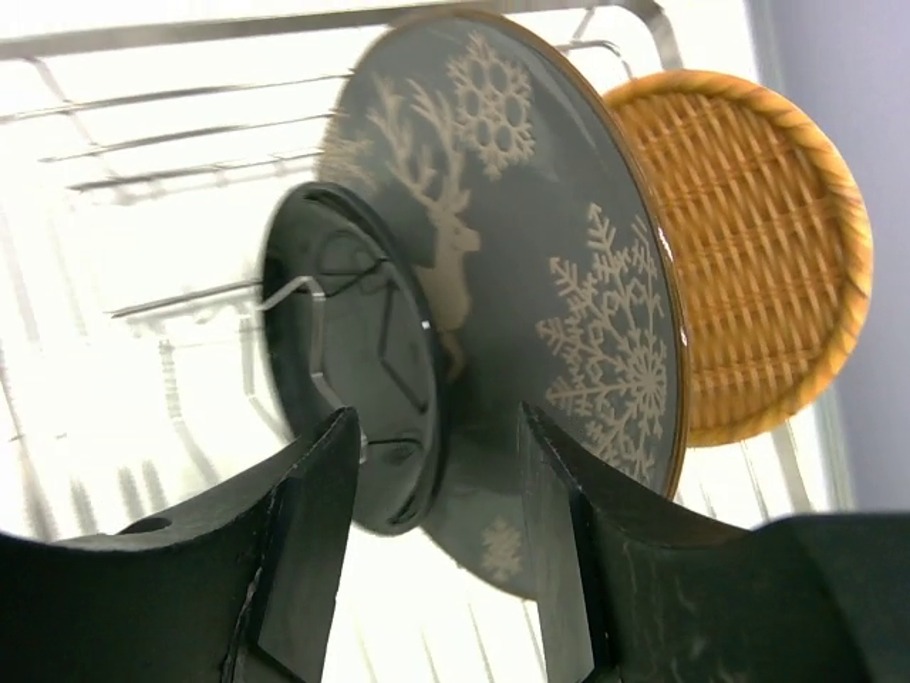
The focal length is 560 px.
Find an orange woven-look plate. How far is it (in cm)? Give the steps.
Pixel: (759, 199)
Edge pixels: (714, 73), (798, 410)
Size in the image = √((798 − 714)² + (410 − 73)²) = 347 px
True size ≈ 14.5 cm
Distance = focal length × true size / size in the image = 560 × 14.5 / 347 = 23.4 cm
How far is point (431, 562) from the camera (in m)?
0.323
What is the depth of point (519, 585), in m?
0.207
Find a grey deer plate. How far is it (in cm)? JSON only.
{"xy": [469, 134], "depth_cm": 18.8}
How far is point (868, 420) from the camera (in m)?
0.449
